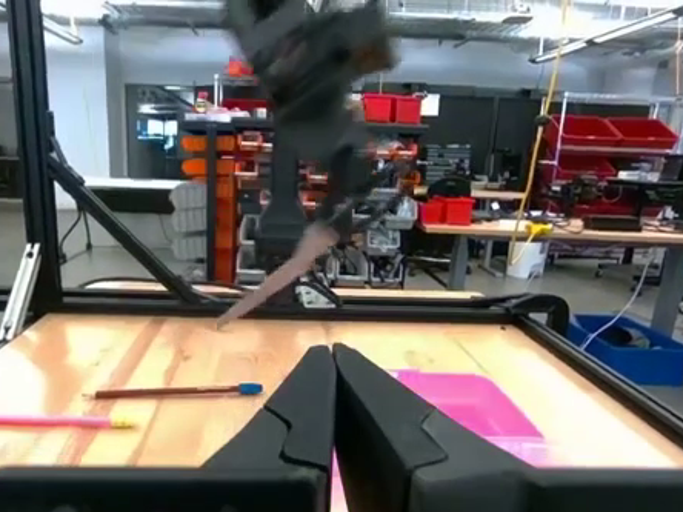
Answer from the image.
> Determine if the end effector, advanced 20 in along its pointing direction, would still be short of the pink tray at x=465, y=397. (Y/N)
N
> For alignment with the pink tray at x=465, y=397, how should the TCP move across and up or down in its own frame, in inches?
The alignment correction needed for the pink tray at x=465, y=397 in gripper coordinates is 6.8 in to the right and 8.9 in down.
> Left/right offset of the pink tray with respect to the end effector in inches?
6.8 in to the right to line up with the pink tray.
